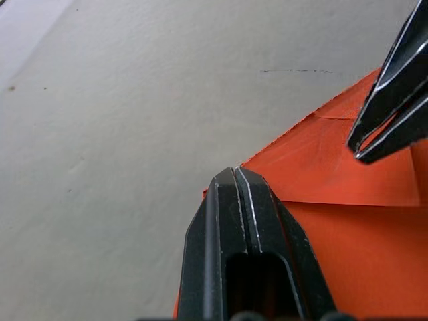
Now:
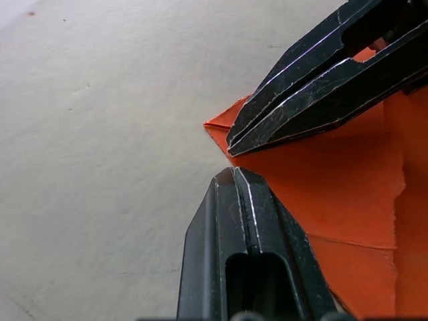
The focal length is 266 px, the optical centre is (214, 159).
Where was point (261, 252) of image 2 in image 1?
on the gripper
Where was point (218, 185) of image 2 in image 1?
on the gripper
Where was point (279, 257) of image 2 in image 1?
on the gripper
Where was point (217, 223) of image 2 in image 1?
on the gripper
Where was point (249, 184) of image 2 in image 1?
on the gripper
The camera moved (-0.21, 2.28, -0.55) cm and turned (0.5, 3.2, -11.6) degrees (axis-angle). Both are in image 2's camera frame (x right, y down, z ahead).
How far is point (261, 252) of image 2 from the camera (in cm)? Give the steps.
Match in image 1: it moves with the camera, so can't triangulate
Depth ≈ 5.7 cm
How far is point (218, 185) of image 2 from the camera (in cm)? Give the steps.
Match in image 1: it moves with the camera, so can't triangulate
Depth ≈ 7.5 cm
